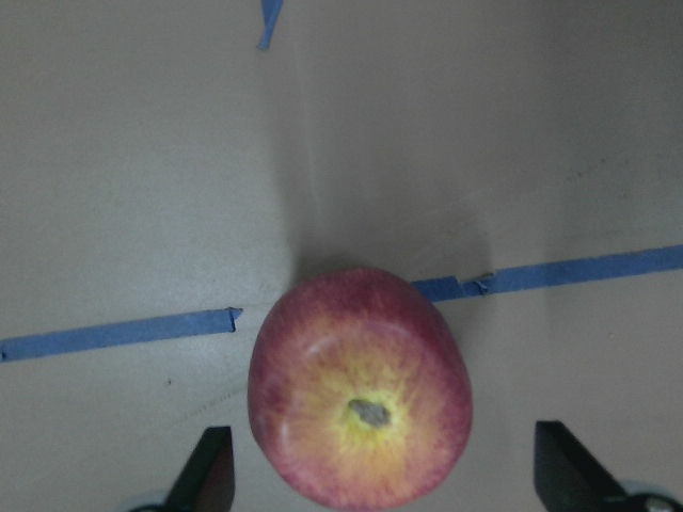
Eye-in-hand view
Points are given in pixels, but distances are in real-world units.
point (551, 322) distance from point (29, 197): 211 mm
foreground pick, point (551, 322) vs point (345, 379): point (345, 379)
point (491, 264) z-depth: 195 mm
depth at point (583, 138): 184 mm
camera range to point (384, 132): 184 mm
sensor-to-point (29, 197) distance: 191 mm
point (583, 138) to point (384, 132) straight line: 74 mm
